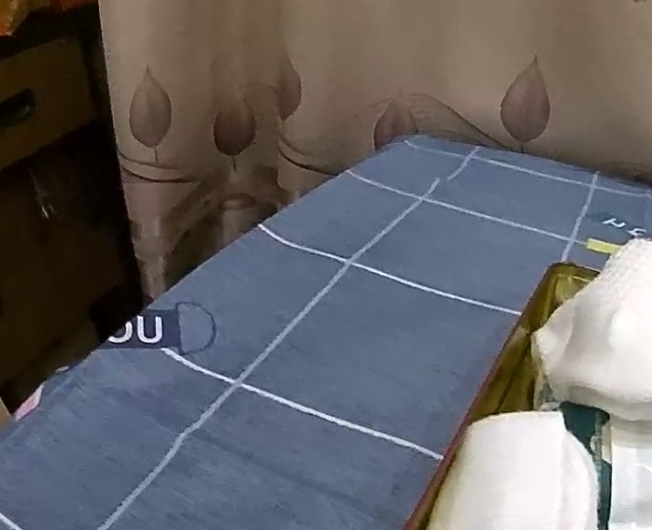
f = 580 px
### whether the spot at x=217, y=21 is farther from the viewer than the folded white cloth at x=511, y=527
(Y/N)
Y

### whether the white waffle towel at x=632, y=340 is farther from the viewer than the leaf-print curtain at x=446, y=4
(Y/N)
N

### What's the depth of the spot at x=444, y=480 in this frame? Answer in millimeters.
166 mm, roughly.

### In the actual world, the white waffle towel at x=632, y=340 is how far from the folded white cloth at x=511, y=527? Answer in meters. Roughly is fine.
Somewhere around 0.09 m.

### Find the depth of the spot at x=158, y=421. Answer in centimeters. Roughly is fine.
About 26 cm from the camera.

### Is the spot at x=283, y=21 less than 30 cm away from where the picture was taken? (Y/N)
N

